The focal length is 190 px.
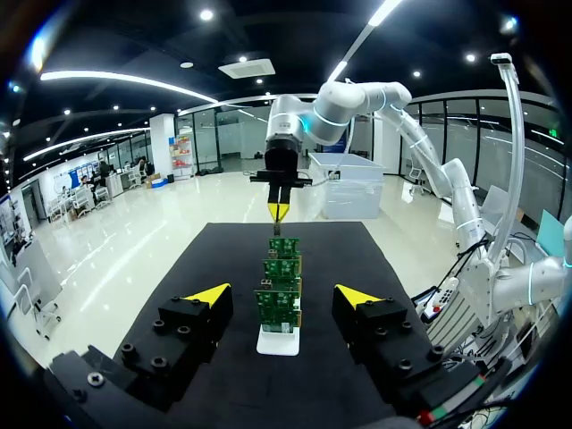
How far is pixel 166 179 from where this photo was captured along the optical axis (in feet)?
16.61

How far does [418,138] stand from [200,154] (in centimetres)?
612.7

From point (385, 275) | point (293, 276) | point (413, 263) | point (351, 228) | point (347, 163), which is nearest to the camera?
point (293, 276)

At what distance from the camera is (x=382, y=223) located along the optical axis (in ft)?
8.27

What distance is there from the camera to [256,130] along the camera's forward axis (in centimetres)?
527.1

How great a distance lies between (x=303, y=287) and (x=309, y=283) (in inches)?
0.84

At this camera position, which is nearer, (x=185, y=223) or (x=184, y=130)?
(x=185, y=223)

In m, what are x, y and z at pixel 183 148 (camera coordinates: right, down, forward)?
(-3.276, -2.159, 4.989)

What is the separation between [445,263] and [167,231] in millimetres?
3737

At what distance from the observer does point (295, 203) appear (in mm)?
3235

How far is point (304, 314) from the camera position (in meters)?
0.38

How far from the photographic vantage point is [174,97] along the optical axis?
11.981 ft

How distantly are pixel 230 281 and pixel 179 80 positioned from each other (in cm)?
441.0

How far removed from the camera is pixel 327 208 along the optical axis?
2.48 meters

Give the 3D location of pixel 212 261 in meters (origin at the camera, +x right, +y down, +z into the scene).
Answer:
(-0.241, 0.141, 0.556)

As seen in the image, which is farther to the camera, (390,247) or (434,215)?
(434,215)

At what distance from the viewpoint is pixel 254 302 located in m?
0.41

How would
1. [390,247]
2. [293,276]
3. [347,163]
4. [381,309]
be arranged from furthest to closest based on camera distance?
1. [347,163]
2. [390,247]
3. [293,276]
4. [381,309]

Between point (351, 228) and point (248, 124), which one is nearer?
point (351, 228)

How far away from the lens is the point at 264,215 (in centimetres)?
278.9

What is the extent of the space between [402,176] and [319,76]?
387.5 cm

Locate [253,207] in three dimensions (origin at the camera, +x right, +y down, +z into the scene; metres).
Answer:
(-0.577, -0.161, 3.118)

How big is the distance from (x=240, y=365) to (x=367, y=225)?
252.6 centimetres
